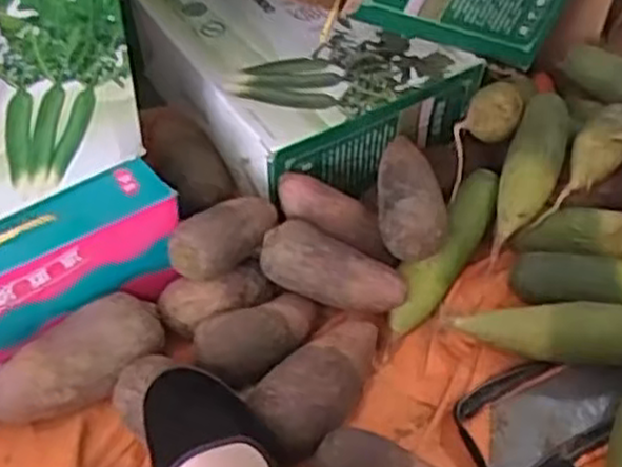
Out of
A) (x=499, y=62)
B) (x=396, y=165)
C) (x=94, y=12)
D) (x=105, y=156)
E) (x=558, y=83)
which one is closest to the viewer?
(x=94, y=12)

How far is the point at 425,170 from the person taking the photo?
2.681ft

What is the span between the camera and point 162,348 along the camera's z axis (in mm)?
769

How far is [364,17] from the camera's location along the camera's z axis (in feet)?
2.704

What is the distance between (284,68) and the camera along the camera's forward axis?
87.9cm

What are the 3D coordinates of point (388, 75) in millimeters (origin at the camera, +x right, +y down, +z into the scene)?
(84, -171, 872)

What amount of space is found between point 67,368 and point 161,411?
0.377 feet

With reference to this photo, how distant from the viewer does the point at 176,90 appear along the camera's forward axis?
0.997 m

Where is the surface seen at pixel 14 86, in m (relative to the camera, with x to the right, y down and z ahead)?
(-0.233, -0.115, 0.645)

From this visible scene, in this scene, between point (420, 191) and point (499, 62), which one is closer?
point (420, 191)

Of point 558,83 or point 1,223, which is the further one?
point 558,83

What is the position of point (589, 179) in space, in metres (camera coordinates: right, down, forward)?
(0.291, -0.057, 0.833)

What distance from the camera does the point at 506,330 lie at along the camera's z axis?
30.50 inches

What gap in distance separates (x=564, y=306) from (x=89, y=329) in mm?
441

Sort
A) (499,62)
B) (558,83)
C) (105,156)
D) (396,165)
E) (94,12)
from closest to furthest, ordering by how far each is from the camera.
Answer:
(94,12), (105,156), (396,165), (499,62), (558,83)

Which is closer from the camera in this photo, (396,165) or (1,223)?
(1,223)

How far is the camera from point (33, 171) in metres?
0.702

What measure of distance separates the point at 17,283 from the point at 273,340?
0.743 feet

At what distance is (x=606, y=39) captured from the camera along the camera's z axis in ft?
3.730

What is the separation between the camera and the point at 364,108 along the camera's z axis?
2.742 ft

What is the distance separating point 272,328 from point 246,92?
262 millimetres

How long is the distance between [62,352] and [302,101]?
34.6 cm

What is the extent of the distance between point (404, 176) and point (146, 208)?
0.830 feet
